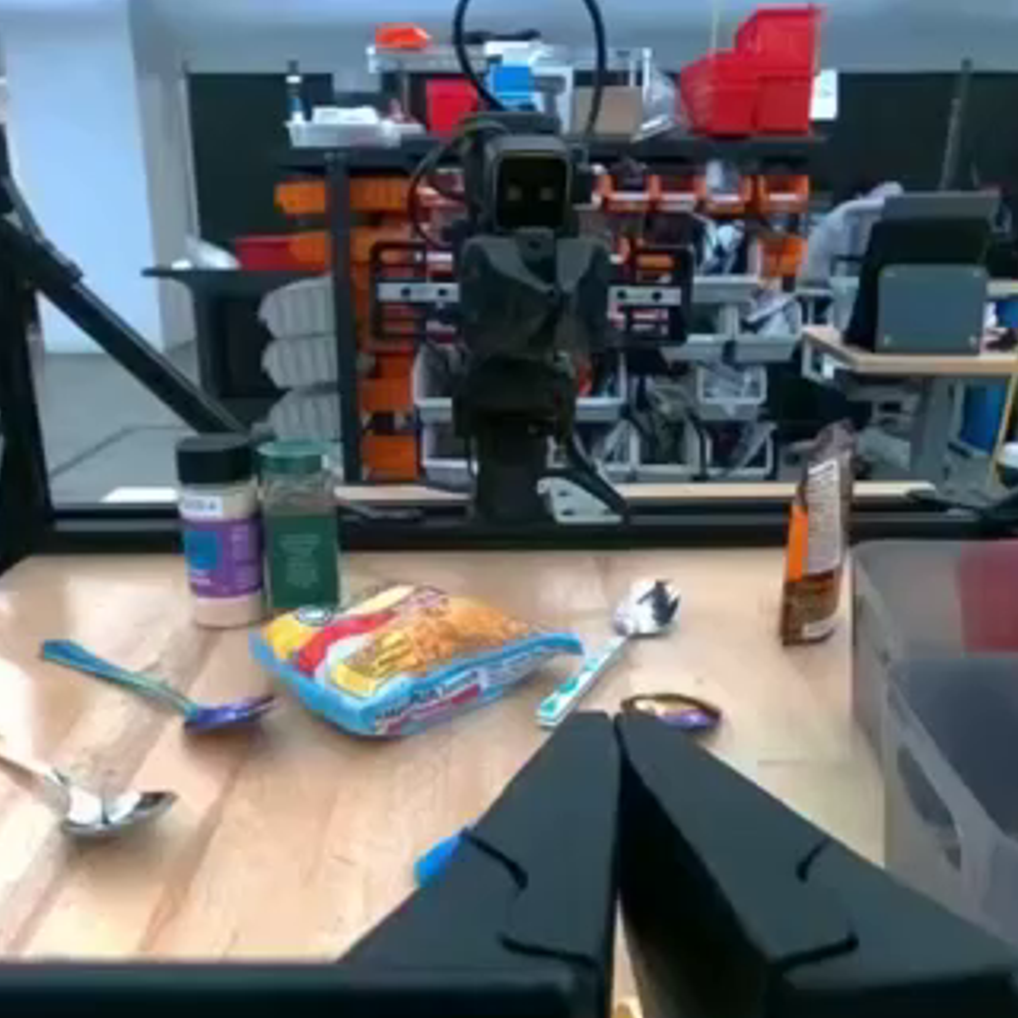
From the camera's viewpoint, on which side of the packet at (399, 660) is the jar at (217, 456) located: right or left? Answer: Left
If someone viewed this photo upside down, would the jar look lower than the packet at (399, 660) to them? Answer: Yes
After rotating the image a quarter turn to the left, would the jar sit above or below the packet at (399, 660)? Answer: Below
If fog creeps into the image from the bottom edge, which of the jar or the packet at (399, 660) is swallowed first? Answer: The packet
